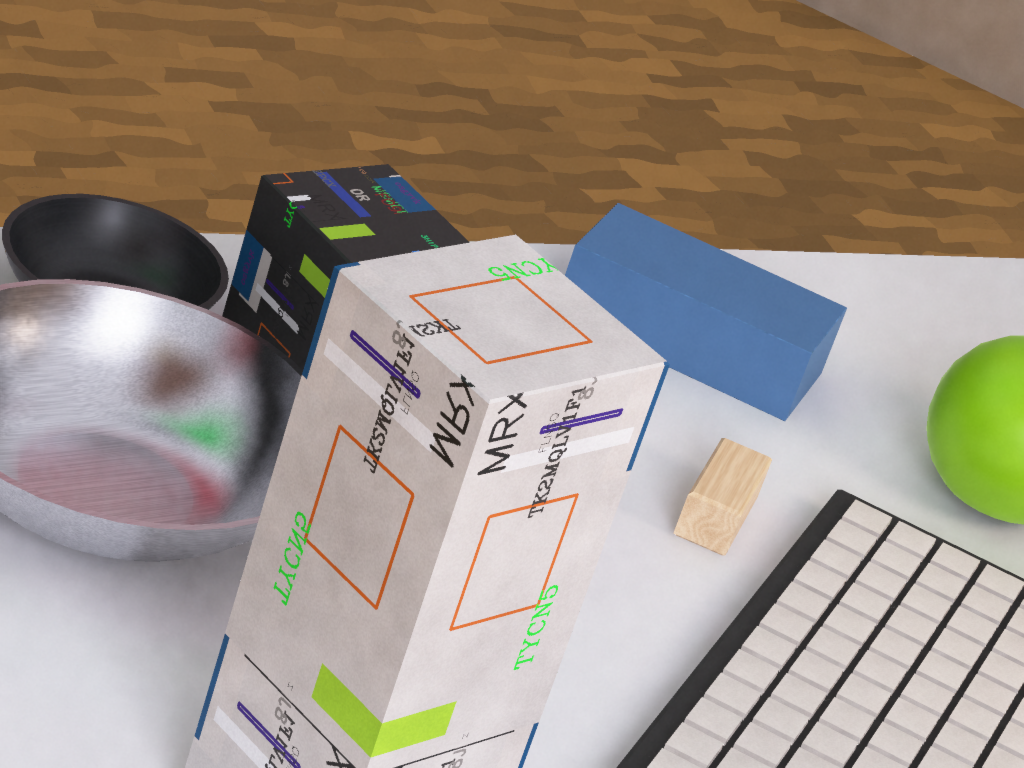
Not the pixel distance, the real one: how far is the block @ [708, 309] from the bowl @ [135, 420]? Measure in meters. Roughly 0.26 m
Point [346, 722] and the block @ [708, 309]: which one is nearer to the camera? Point [346, 722]
Which one's nearer, point [19, 124] or the bowl @ [135, 420]? The bowl @ [135, 420]
What's the camera's distance to point [875, 350]? Measure in meters. Roughly 1.42 m
Which is at less depth: point [881, 236] or point [572, 653]? Point [572, 653]
What's the range from the camera to point [666, 392]? Measure in meters. Roughly 1.34 m
What's the depth of point [592, 361] in this frame? Measure in meters. Roughly 0.92 m
Could you tell me how far apart point [666, 392] and point [346, 722] really are? Measure in meters. Roughly 0.41 m
